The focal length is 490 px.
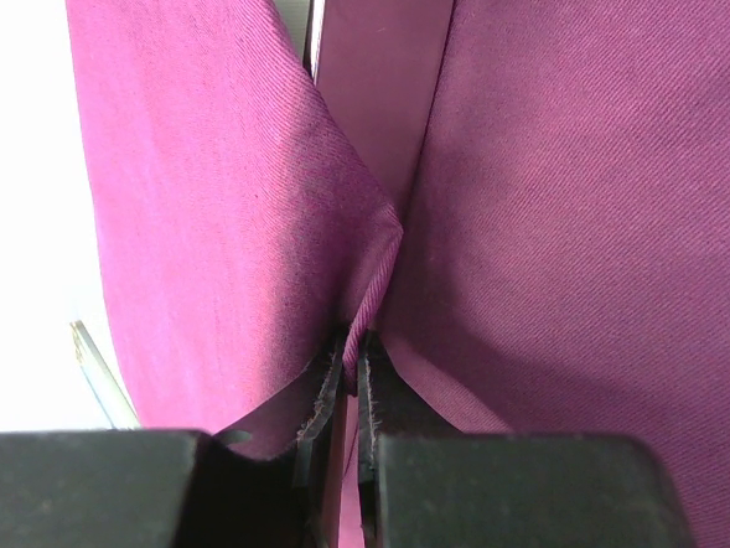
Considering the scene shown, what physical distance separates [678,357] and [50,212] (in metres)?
0.63

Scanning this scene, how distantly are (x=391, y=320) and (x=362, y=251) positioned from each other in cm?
4.1

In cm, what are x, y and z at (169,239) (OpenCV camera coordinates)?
(-7.2, -1.3, 18.2)

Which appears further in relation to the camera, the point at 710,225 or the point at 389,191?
the point at 389,191

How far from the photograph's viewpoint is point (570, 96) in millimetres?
103

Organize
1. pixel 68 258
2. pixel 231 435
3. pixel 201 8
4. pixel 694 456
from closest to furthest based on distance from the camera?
pixel 231 435 → pixel 694 456 → pixel 201 8 → pixel 68 258

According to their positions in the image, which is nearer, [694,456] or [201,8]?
[694,456]

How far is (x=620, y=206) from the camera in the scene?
101mm

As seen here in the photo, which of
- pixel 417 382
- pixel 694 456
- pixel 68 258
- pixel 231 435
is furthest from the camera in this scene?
pixel 68 258

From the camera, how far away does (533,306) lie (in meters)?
0.12

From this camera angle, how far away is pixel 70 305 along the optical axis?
0.64 m

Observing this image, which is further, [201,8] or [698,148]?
[201,8]

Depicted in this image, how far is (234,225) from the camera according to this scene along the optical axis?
5.44 inches

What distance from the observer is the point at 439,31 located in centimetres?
11.8

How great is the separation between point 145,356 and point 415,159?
0.18 meters

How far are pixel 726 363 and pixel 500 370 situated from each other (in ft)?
0.17

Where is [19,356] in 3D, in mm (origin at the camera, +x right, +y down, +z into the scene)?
(-448, 107, 632)

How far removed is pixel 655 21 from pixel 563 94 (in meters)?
0.02

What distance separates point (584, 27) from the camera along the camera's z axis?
0.10 meters

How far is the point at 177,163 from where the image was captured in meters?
0.16

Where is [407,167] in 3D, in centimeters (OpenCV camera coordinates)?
(1.2, -2.9, 13.5)

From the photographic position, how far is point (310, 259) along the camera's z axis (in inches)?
4.88

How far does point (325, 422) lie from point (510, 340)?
0.07 metres
